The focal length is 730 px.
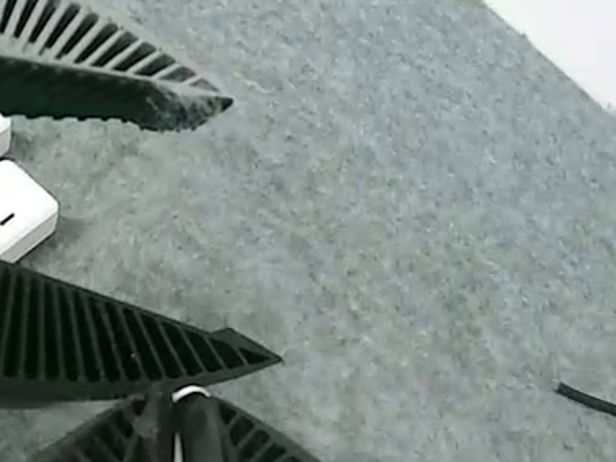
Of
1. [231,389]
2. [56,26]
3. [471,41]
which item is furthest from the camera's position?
[471,41]

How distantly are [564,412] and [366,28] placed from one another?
0.719 feet

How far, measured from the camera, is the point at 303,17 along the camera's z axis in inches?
15.50

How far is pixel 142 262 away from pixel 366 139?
0.136 meters

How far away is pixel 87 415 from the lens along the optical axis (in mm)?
255

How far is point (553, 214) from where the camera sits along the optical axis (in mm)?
396

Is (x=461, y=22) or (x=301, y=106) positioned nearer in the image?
(x=301, y=106)

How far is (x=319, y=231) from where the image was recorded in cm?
33.3

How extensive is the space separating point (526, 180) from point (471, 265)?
2.79 inches

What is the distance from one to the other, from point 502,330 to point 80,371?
259 mm

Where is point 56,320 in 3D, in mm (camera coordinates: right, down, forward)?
(-43, 15, 123)

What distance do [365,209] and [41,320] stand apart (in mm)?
240

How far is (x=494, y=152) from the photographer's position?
40.1cm

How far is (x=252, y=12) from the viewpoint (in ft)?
1.252

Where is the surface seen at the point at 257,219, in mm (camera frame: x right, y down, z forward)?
(-22, -5, 323)

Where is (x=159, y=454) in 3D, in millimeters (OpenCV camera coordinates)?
(-23, 35, 113)

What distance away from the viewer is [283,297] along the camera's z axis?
1.011 ft

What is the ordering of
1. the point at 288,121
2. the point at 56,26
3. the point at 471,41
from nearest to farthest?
the point at 56,26 < the point at 288,121 < the point at 471,41

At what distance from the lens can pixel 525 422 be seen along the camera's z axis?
1.063ft

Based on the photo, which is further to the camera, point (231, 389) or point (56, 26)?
point (231, 389)

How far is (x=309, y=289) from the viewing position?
316 millimetres

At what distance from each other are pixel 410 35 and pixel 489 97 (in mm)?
55

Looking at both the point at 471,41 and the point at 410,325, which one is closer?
the point at 410,325
